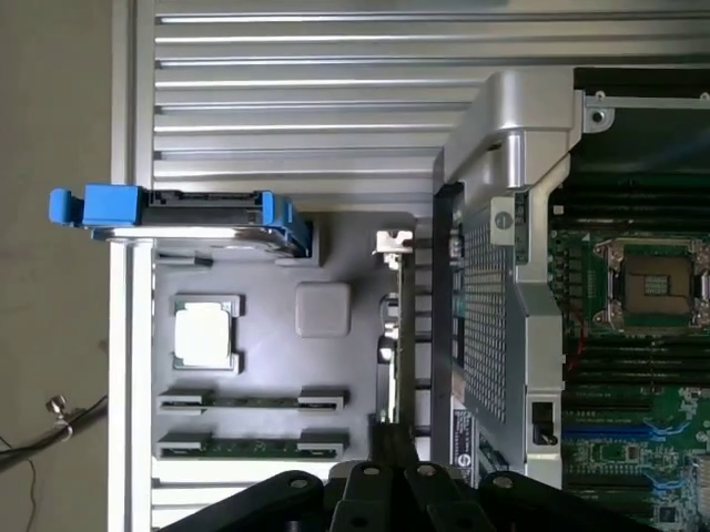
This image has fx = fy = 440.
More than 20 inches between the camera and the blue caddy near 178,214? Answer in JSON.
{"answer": false}
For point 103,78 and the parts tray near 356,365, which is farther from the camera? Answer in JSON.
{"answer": "point 103,78"}
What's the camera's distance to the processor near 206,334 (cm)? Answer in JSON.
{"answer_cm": 35.0}
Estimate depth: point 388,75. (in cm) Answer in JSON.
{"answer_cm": 38.0}
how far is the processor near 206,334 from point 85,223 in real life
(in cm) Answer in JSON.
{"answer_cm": 15.6}
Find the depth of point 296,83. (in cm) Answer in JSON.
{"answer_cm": 38.1}
